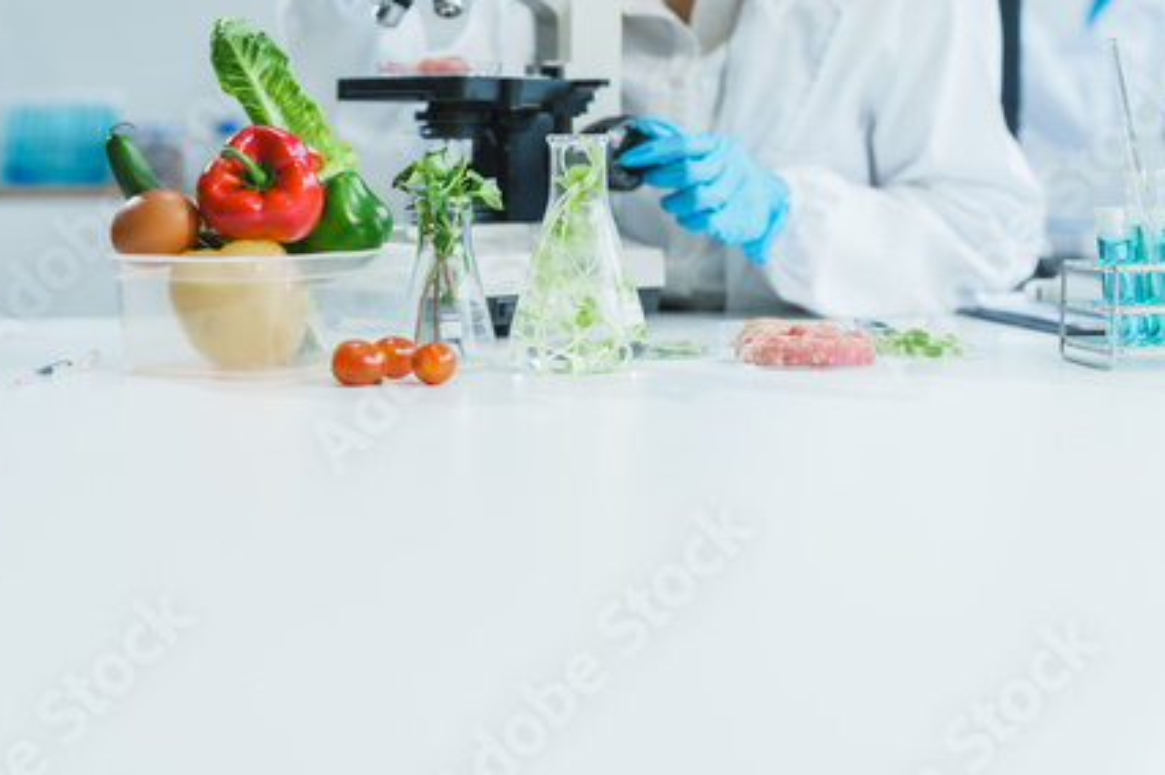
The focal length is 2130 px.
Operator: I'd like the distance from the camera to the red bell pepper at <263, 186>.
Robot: Roughly 1.27 m.
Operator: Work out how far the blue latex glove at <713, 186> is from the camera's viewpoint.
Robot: Roughly 1.49 m.
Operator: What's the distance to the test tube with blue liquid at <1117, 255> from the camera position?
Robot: Roughly 1.29 m.
